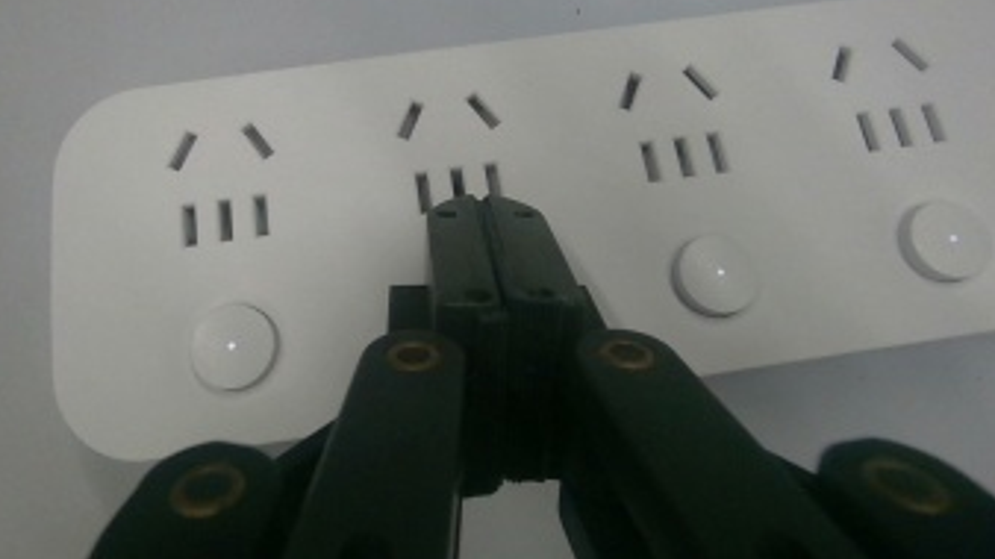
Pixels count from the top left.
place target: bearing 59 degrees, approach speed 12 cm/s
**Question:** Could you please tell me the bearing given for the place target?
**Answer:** 59 degrees

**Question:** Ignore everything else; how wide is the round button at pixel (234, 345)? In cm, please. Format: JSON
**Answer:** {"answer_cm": 1.4}

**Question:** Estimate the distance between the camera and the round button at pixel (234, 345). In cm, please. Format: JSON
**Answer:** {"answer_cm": 10.7}

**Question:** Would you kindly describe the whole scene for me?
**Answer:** A white power strip with rounded corners lies at a slight tilt on a plain, pale grey surface. It has a row of sockets with slots of different angles, and round white buttons below them, each with a small bright dot. A dark gripper reaches in from the bottom of the view and covers part of the strip.

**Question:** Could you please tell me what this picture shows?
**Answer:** A dark gripper with its jaws closed is positioned over a white power strip that has several sockets and round buttons.

